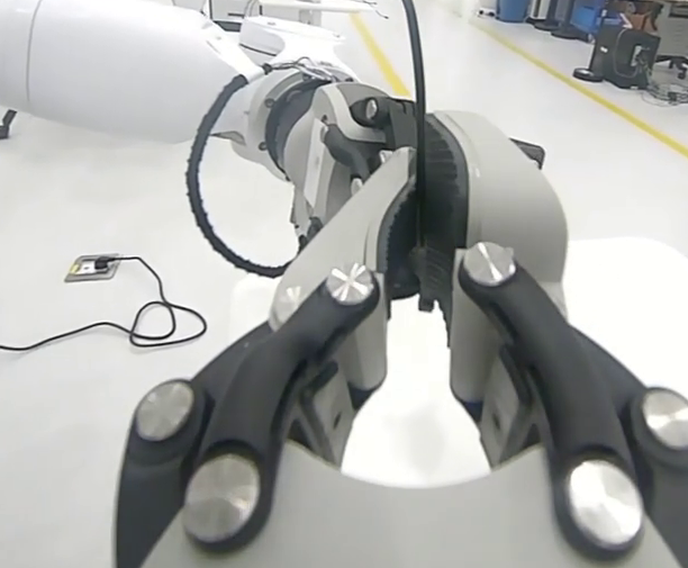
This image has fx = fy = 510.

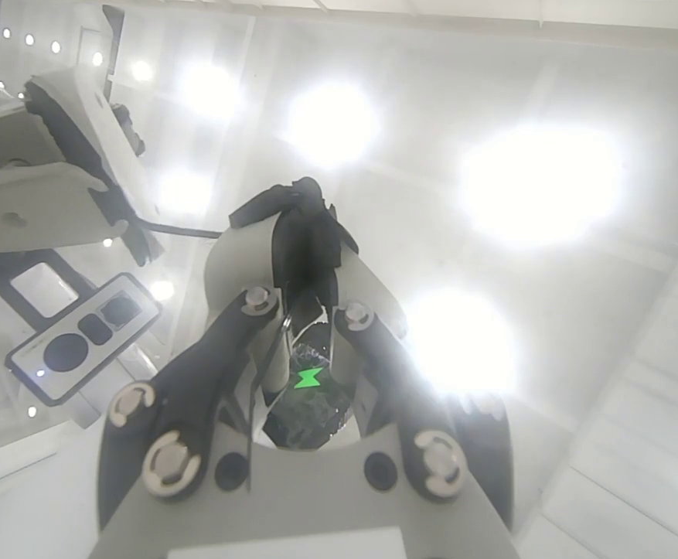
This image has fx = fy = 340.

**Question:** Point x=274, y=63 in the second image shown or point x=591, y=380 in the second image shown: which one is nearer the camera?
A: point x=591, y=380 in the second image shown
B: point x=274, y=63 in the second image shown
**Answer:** A: point x=591, y=380 in the second image shown

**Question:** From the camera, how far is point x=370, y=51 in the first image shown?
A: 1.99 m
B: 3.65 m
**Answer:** B: 3.65 m

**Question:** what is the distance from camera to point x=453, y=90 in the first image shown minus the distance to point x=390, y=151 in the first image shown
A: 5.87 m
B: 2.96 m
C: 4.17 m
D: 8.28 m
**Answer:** B: 2.96 m

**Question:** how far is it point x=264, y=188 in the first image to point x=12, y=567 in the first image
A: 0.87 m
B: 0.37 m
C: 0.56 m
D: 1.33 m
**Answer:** D: 1.33 m

